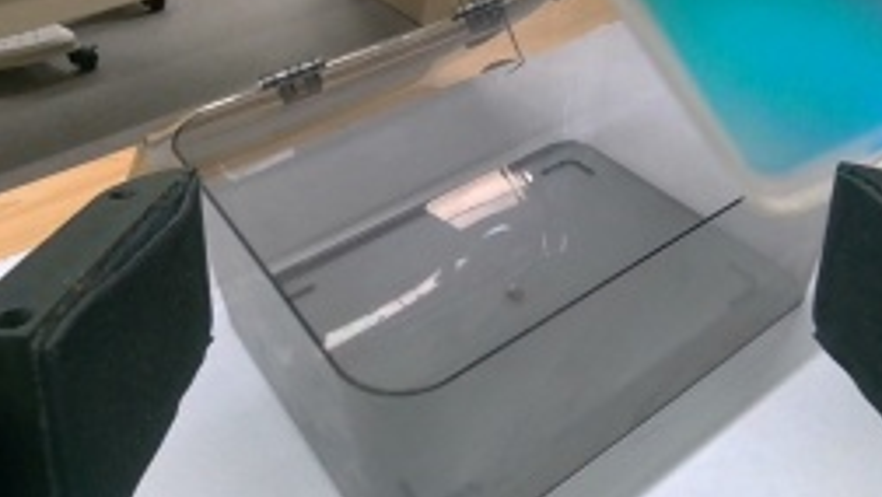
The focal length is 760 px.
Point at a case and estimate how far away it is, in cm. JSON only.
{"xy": [498, 260], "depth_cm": 37.1}
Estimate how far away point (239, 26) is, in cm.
196.9
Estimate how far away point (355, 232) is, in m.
0.39
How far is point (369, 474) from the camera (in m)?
0.22
